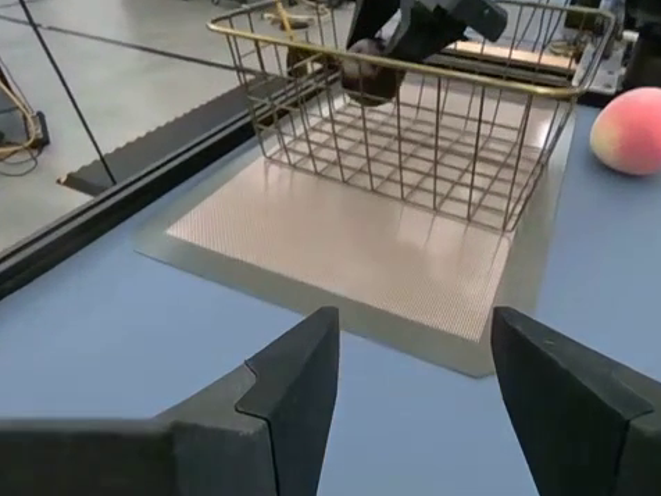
What's the difference between how far the spot at pixel <57, 161> is and how far the spot at pixel <660, 317> is from the camera? (in cm) Digits only. 200.0
What's the difference between how far the spot at pixel <7, 31> is and how far the spot at pixel <177, 143> is from the camera? (in cm) Digits only. 151.4
What's the difference between how far the spot at pixel <517, 213> is and how far the spot at pixel <531, 398> is from the camera? (in cm) Digits only. 28.4
What's the distance from my viewpoint to the spot at pixel <597, 434>? (in cm) Digits only. 5.9
Please compute the straight-line distance between the spot at pixel <660, 317> and the spot at pixel <7, 31>. (in cm) Digits only. 492.9
